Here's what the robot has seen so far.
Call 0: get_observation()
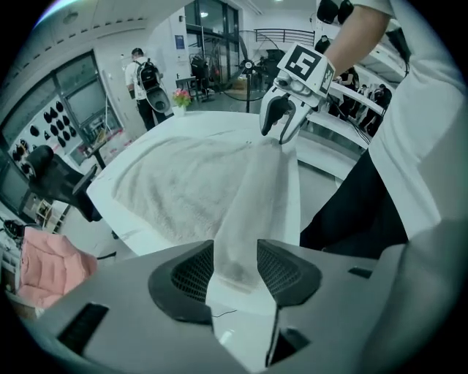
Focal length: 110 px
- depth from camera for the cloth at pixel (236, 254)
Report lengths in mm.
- 145mm, roughly.
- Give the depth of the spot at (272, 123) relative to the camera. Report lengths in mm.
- It's about 238mm away.
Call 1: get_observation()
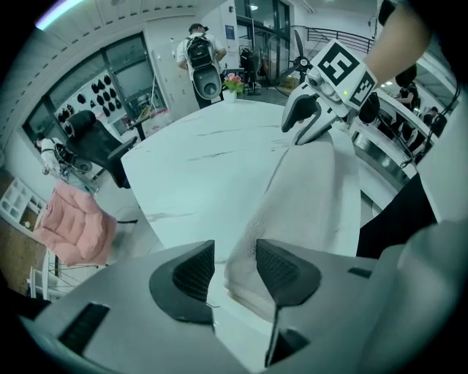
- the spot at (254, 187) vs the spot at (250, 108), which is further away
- The spot at (250, 108) is further away.
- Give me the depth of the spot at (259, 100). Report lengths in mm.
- The camera is 2333mm from the spot at (259, 100).
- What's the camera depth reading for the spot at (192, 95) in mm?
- Looks like 1997mm.
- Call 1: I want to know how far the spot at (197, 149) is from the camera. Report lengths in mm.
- About 273mm.
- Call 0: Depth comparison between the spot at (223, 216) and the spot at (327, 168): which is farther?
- I think the spot at (327, 168).
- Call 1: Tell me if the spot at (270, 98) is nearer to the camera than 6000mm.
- yes
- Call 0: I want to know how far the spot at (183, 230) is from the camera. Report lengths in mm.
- Depth: 170mm.
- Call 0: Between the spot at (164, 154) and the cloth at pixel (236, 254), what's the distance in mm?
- 350mm or so.
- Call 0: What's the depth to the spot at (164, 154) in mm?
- The depth is 316mm.
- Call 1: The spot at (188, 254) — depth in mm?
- 78mm, roughly.
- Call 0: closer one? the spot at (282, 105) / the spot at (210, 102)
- The spot at (282, 105) is closer.
